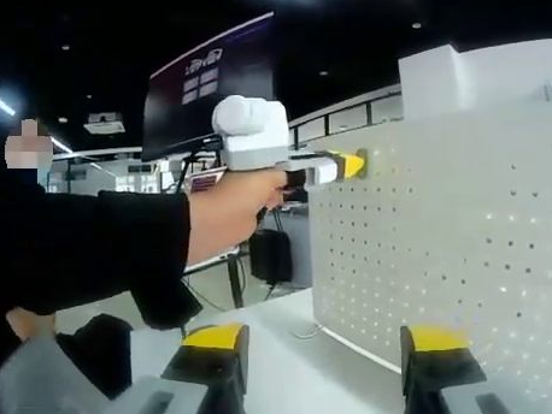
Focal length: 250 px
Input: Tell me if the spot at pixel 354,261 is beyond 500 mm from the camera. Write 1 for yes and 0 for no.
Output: 0
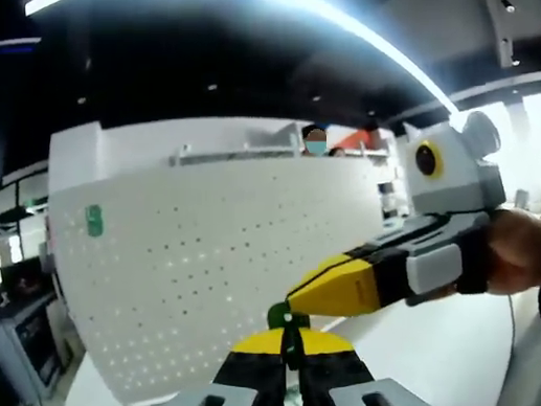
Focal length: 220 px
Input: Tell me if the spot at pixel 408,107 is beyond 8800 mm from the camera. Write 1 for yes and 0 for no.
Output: 0
